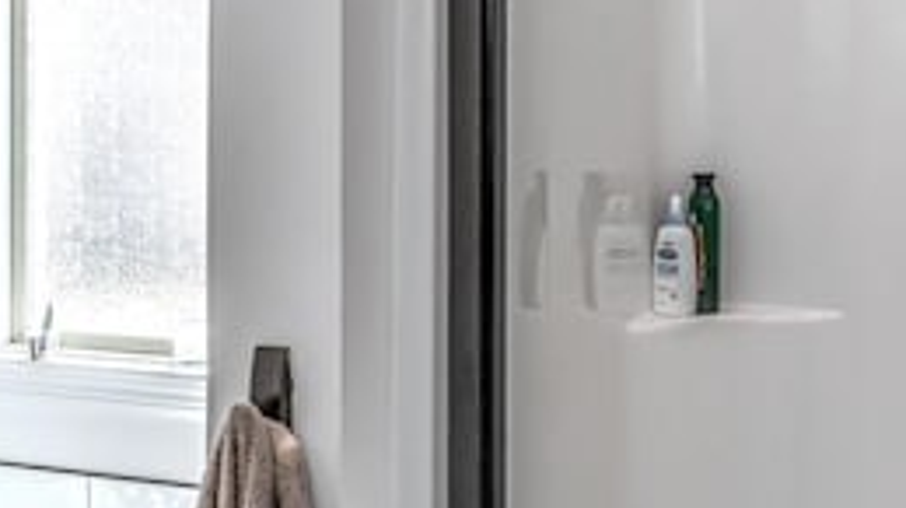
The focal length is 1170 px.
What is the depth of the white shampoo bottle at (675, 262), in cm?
145.0
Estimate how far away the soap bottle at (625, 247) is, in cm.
134.7
